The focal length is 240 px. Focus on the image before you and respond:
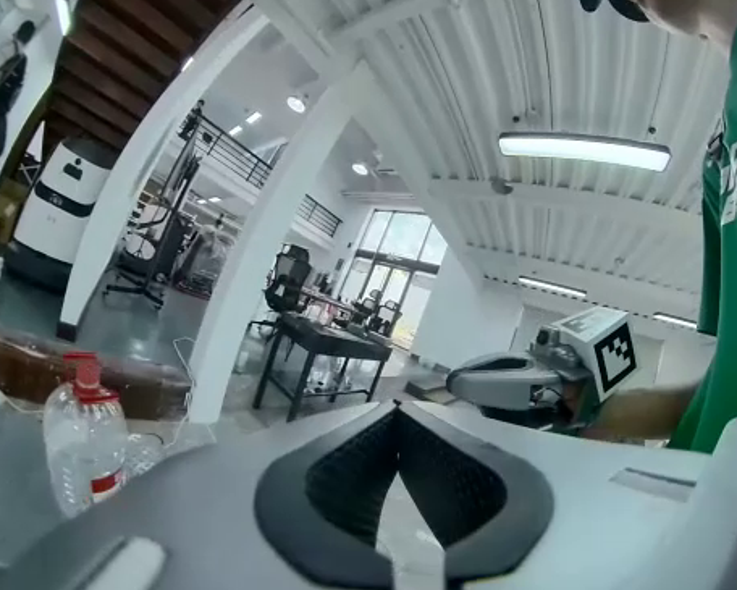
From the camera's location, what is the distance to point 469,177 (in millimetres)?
2406

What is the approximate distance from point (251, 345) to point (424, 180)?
8.809 ft

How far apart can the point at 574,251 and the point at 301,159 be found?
3.619 meters

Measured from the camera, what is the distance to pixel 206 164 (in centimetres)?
539.4

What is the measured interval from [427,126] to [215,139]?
20.837 feet

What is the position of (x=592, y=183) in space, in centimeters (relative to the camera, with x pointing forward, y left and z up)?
(156.3, -202.7, 102.0)

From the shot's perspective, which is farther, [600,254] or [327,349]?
[600,254]

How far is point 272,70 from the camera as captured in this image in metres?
4.488

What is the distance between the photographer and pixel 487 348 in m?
4.796

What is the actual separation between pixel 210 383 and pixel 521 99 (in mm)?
2866

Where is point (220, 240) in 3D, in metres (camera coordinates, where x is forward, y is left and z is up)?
(3.526, 2.318, 0.828)

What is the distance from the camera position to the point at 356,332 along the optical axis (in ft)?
8.002

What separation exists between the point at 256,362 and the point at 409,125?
2652 mm

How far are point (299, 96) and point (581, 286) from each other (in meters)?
7.716

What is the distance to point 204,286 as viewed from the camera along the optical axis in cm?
356.3

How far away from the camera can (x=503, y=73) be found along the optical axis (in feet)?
3.698

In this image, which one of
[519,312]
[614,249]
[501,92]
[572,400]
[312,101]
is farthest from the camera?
[312,101]

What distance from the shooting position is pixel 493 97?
1338 millimetres

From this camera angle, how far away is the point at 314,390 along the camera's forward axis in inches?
77.15

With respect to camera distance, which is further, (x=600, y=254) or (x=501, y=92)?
(x=600, y=254)

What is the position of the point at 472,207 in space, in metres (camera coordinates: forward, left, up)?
(2.978, -1.390, 1.182)

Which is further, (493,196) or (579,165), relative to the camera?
(493,196)

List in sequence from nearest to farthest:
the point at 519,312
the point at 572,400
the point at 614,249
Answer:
the point at 572,400 < the point at 614,249 < the point at 519,312
